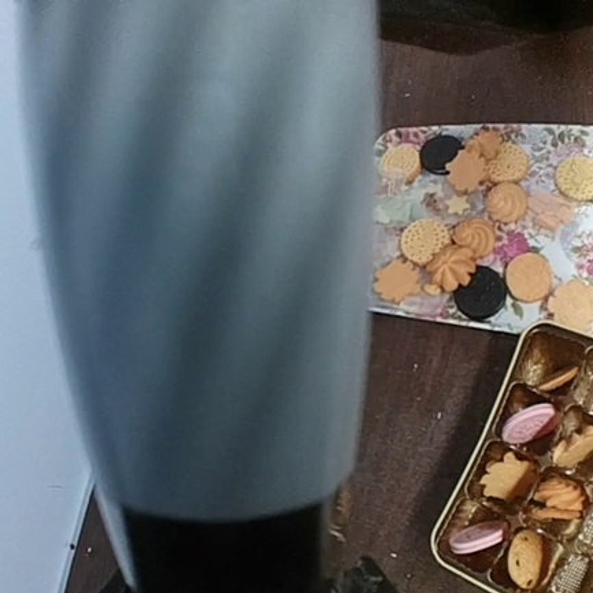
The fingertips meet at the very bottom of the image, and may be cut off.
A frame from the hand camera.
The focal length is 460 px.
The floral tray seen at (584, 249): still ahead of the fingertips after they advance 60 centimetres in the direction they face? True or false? false
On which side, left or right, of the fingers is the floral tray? right
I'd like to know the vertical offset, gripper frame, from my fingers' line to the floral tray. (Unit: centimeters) 3.1 centimetres up
